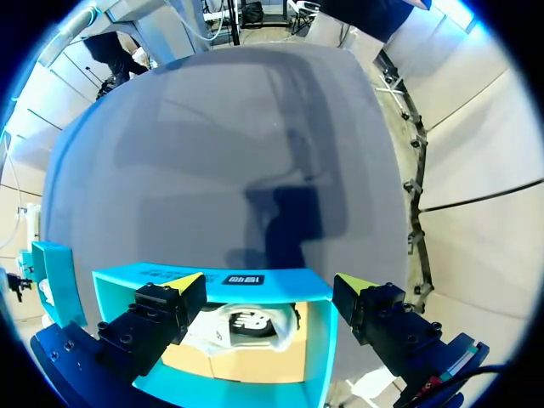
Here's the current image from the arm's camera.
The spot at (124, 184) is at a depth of 33.6 cm.
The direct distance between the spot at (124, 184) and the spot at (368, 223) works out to 56.4 cm.
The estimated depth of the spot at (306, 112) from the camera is 35.1 cm.
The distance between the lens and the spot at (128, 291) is 25.1 cm.
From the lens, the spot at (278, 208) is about 32.4 cm away.
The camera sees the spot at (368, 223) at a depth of 31.8 cm.
